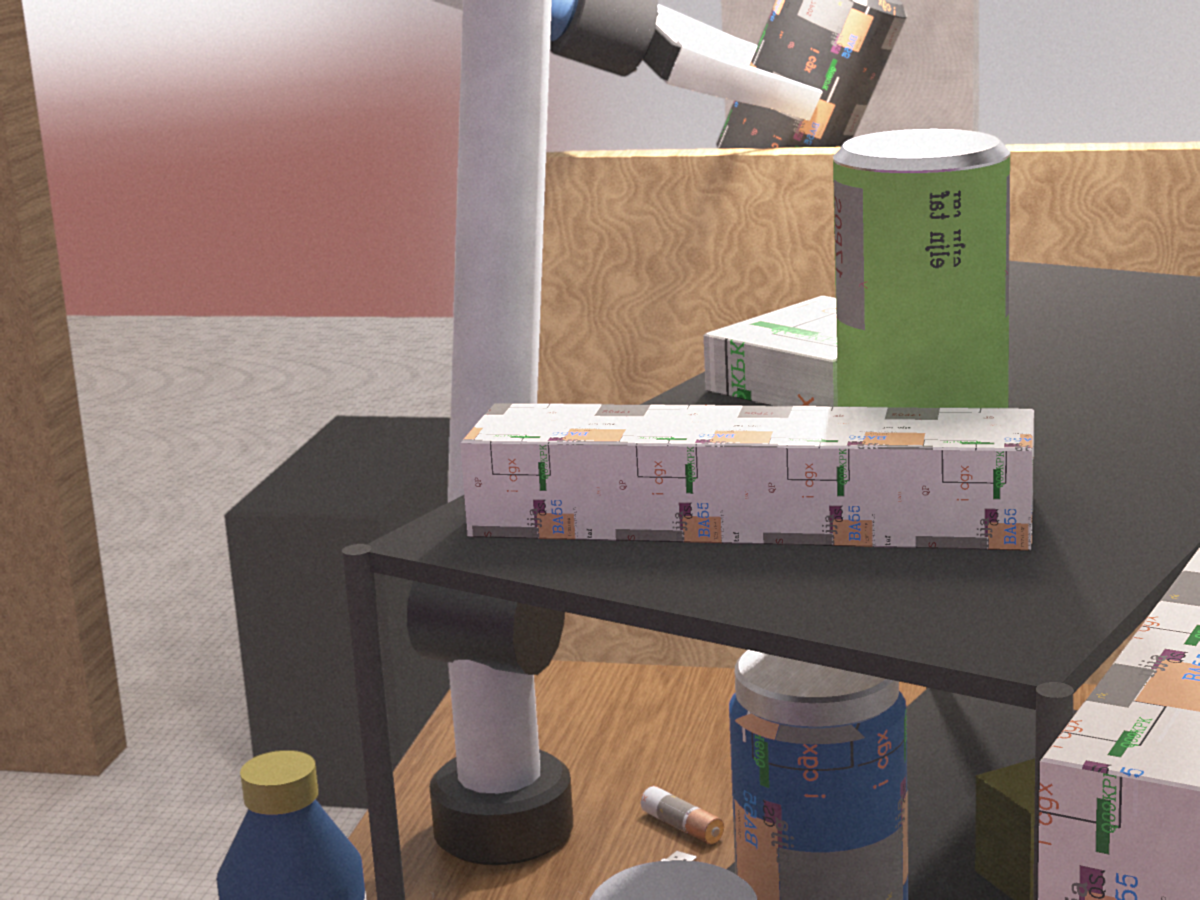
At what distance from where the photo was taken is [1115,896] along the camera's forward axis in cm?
50.2

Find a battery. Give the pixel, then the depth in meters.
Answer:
[682,815], 1.061 meters

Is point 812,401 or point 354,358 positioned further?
point 354,358

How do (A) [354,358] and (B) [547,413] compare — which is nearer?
(B) [547,413]

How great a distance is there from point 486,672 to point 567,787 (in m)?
0.081

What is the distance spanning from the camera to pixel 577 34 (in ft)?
4.140

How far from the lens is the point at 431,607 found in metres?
1.020

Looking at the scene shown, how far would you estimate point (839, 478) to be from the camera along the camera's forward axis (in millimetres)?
708

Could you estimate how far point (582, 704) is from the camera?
48.10 inches

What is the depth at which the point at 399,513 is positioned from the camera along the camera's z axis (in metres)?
2.910

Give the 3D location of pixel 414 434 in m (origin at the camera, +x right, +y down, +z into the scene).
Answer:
(-0.287, -0.024, 3.172)

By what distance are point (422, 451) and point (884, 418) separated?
2387 mm

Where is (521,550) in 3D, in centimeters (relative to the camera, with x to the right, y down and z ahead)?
(-2.8, 3.6, 73.0)

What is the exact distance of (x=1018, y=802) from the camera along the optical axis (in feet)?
3.134

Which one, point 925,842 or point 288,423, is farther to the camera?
point 288,423

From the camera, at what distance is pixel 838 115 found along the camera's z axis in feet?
4.331

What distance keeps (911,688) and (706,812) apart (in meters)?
0.210

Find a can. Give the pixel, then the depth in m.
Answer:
(922, 270), 0.754 m

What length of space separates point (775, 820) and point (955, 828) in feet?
0.558
